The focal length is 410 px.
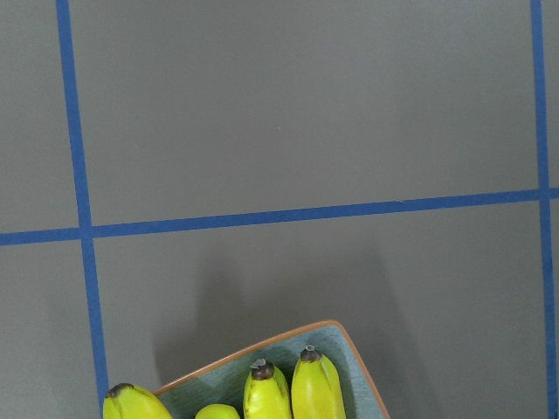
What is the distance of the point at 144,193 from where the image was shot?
341 mm

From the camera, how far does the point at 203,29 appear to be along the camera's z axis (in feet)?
1.103

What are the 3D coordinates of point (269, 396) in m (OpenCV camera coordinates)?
(-0.007, 0.130, 0.283)

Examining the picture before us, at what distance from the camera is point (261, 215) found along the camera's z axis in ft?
1.145

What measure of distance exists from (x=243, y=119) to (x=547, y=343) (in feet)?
1.139

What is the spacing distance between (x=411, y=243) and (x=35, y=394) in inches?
13.79

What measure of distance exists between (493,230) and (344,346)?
0.181m

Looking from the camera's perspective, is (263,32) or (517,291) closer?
(263,32)

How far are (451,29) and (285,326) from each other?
29.7 cm

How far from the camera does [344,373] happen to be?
0.308 meters

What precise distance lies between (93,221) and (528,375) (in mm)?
416

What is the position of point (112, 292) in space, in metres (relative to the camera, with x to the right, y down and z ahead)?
(-0.142, 0.069, 0.343)

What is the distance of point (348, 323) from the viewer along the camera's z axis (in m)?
0.361

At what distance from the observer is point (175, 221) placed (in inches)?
13.54

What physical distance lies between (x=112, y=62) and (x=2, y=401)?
301mm

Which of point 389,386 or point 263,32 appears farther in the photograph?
point 389,386

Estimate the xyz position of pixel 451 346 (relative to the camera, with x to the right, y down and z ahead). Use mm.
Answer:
(157, 124, 370)

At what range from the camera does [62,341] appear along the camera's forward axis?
34.3 centimetres

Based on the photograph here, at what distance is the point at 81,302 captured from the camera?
34.2cm

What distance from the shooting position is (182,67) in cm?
33.7
